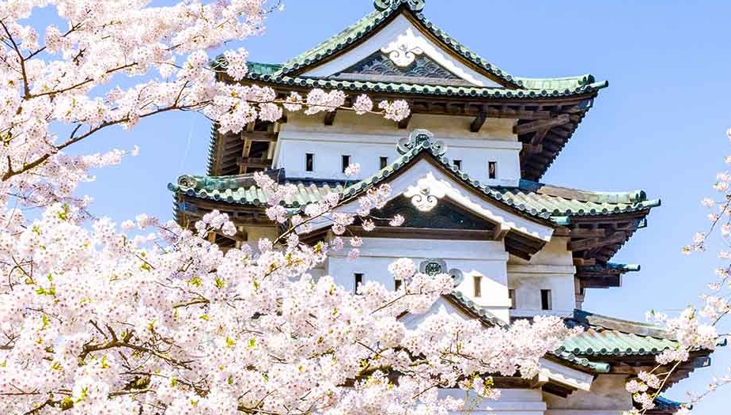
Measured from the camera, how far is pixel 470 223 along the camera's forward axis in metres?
18.9

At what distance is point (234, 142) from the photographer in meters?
21.3

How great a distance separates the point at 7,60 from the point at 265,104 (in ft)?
8.15

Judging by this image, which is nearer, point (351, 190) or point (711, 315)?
point (711, 315)

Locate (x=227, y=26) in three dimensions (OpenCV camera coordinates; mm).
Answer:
(-1169, -1541, 8720)

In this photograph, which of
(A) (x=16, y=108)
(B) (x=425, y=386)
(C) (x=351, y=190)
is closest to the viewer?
(A) (x=16, y=108)

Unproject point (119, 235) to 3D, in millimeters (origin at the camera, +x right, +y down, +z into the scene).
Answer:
(-1821, 211, 7663)

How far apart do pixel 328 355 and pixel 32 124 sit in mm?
2745

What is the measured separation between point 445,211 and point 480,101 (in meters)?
2.71

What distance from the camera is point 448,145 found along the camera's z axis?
20852 mm

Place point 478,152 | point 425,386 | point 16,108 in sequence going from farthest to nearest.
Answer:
1. point 478,152
2. point 425,386
3. point 16,108

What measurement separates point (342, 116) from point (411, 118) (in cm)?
145

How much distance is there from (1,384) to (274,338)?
2053mm

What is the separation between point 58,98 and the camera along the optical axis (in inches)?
311

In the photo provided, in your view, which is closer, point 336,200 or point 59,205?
point 59,205

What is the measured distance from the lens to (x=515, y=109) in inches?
805

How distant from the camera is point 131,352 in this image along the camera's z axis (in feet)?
23.7

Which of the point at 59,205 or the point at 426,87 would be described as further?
the point at 426,87

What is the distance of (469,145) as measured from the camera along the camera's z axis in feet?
68.5

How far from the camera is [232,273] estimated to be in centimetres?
772

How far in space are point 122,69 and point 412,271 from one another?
9.88ft

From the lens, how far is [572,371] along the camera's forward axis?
17.2 meters

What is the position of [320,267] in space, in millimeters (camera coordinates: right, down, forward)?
(-831, 1107, 18753)
